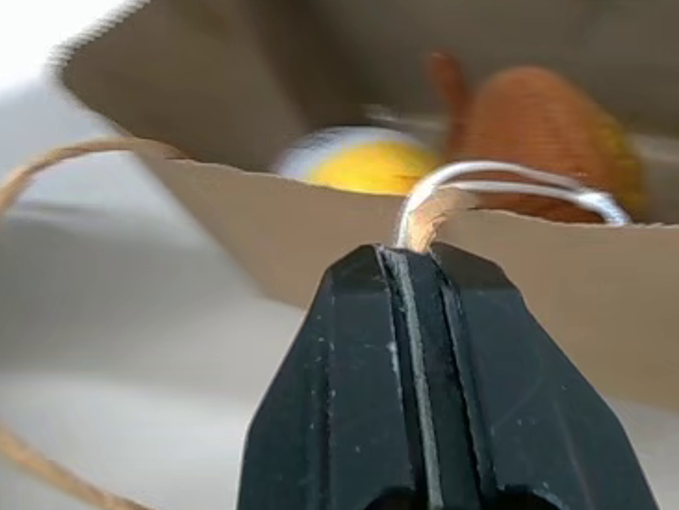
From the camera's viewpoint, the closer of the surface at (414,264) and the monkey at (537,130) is the surface at (414,264).
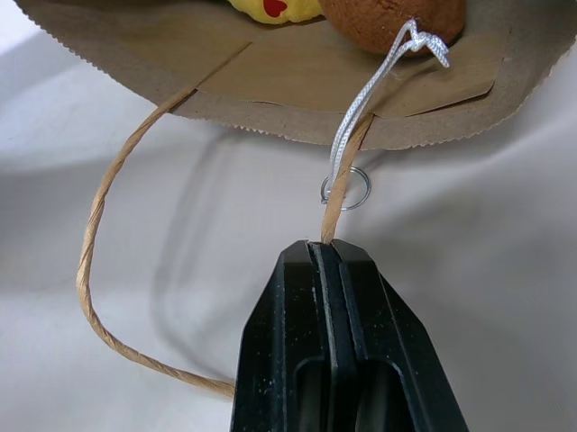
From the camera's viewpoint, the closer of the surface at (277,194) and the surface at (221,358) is the surface at (221,358).
